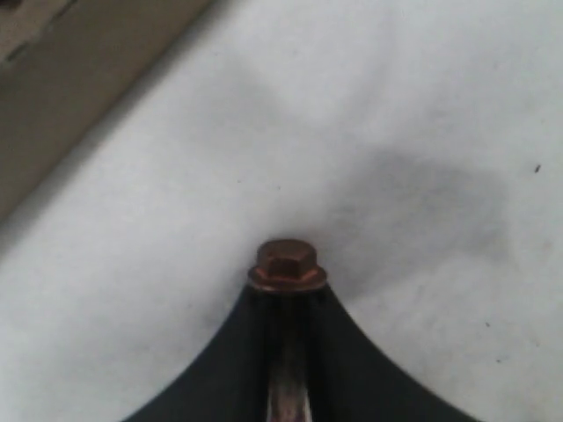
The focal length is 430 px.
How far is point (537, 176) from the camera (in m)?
0.13
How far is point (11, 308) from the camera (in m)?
0.12
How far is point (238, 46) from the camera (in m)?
0.11
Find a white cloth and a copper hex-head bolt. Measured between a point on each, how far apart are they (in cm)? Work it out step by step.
White cloth: at (383, 132), depth ≈ 12.1 cm
Copper hex-head bolt: at (286, 268), depth ≈ 11.0 cm
Offset in the image plane ≈ 4.5 cm
Depth offset = 12.1 - 11.0 = 1.1 cm
Total distance = √(offset in the image plane² + depth offset²) = √(4.5² + 1.1²) = 4.6 cm
